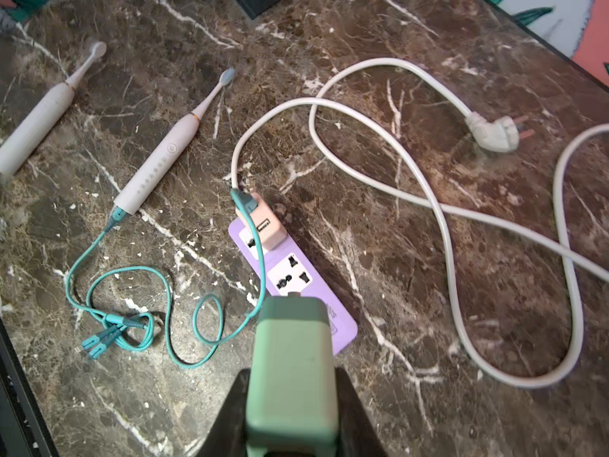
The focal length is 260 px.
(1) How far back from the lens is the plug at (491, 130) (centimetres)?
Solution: Roughly 29.0 cm.
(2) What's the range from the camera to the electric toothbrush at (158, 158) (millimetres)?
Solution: Close to 290 mm.
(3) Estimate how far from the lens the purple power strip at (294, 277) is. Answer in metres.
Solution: Close to 0.247 m.
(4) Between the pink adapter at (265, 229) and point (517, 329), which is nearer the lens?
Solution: The pink adapter at (265, 229) sits closer.
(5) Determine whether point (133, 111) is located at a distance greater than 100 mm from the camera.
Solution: yep
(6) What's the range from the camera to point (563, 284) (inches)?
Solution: Maybe 10.7 in.
